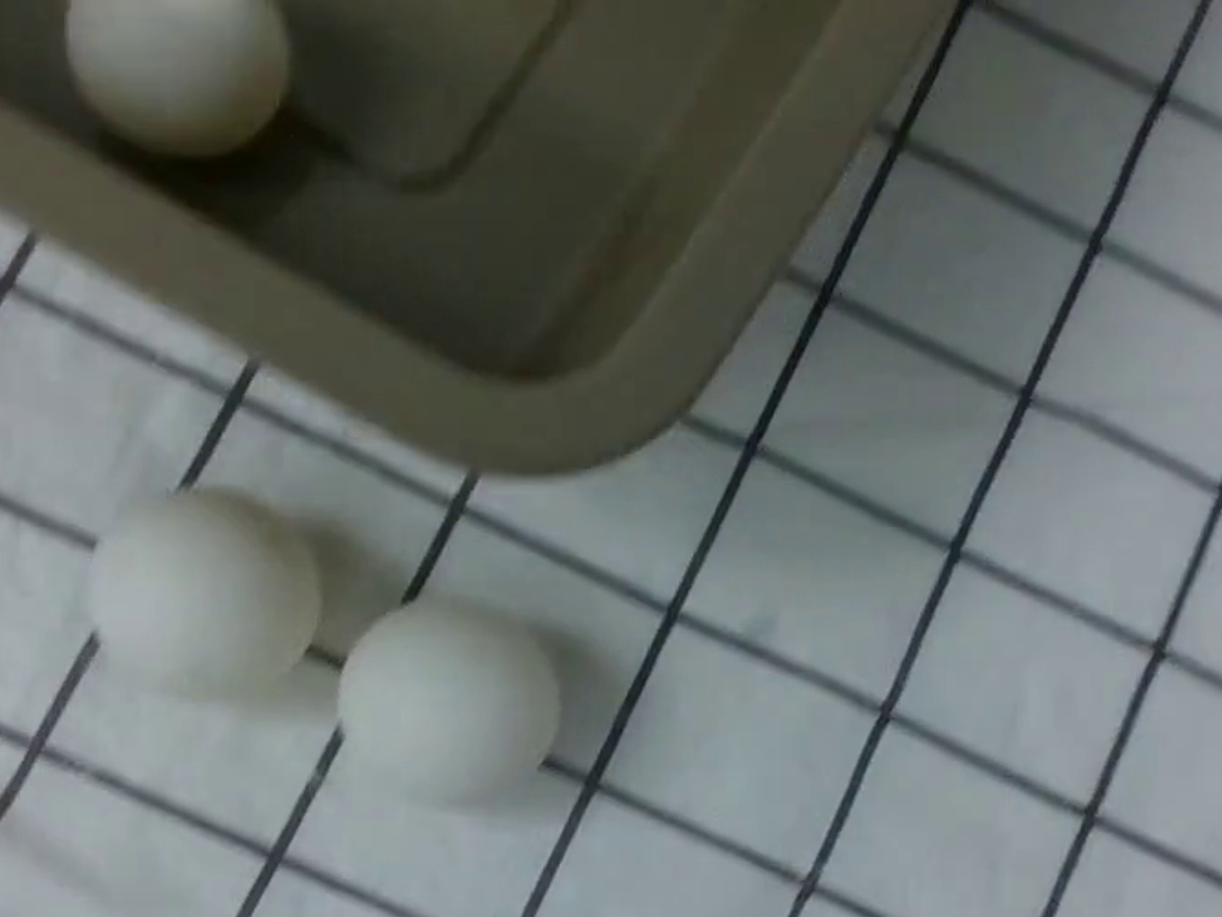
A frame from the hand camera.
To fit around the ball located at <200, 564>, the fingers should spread 4 cm.
